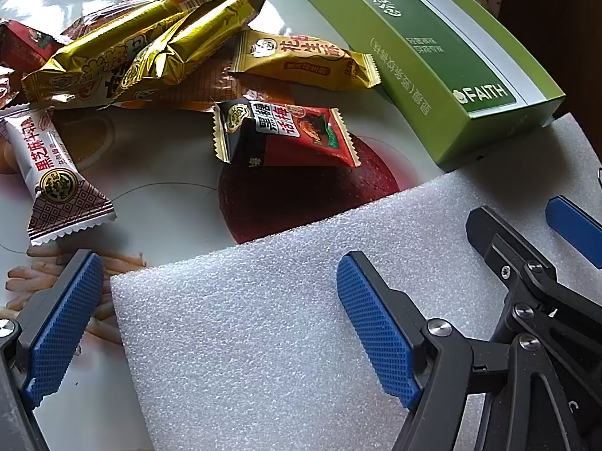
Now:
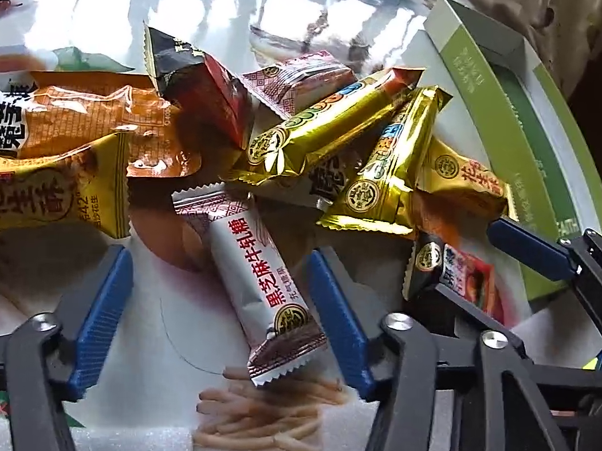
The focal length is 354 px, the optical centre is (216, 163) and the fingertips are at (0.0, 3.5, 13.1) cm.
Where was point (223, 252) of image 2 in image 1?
[14, 144]
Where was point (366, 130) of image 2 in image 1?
[148, 33]
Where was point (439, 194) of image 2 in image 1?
[259, 72]
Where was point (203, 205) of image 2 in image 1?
[5, 117]
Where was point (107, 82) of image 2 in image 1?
out of view
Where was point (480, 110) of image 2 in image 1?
[326, 4]
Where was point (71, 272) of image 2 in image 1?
out of view
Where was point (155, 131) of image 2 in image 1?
out of view
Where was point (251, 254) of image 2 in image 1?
[30, 137]
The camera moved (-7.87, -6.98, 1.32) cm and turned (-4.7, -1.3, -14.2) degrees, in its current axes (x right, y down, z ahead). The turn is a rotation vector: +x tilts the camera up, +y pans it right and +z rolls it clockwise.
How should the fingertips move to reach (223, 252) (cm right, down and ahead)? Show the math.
In image 1: (14, 144)
Lens distortion: too large to triangulate
Depth by eye ≈ 11.7 cm
Right of the camera = (x - centre x) · depth / focal length = (223 - 216) · 11.7 / 354 = 0.2 cm
Down from the camera = (y - centre y) · depth / focal length = (252 - 163) · 11.7 / 354 = 2.9 cm
From the fingertips = (right, down, depth) - fingertips = (0.2, 2.9, 11.7) - (0.0, 3.5, 13.1) = (0.2, -0.6, -1.4) cm
Between the fingers? yes
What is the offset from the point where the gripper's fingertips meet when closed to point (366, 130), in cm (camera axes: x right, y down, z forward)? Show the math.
In image 1: (148, 33)
Lens distortion: too large to triangulate
Depth by eye ≈ 15.0 cm
Right of the camera ≈ 6.8 cm
Down from the camera ≈ -1.5 cm
From the fingertips = (right, down, depth) - fingertips = (6.8, -1.5, 15.0) - (0.0, 3.5, 13.1) = (6.8, -5.0, 1.9) cm
Between the fingers? no
